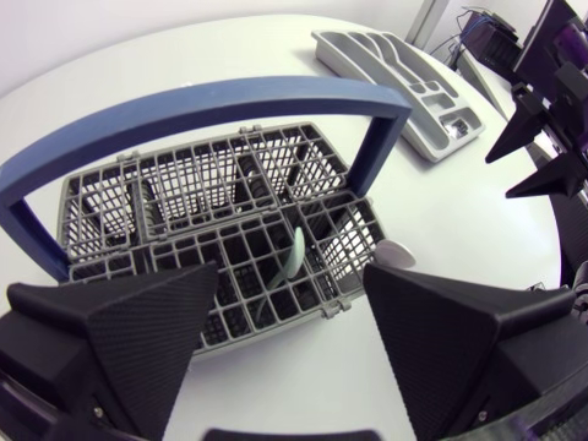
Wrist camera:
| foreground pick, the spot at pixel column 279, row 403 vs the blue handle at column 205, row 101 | The blue handle at column 205, row 101 |
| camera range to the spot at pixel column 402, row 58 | 60 cm |
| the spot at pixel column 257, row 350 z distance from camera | 25 cm |
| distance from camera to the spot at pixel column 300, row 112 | 10 cm |
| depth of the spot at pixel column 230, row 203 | 18 cm |
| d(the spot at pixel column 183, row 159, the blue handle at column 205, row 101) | 12 cm |
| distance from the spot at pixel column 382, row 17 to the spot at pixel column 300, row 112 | 116 cm |
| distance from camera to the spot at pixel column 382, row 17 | 88 cm |
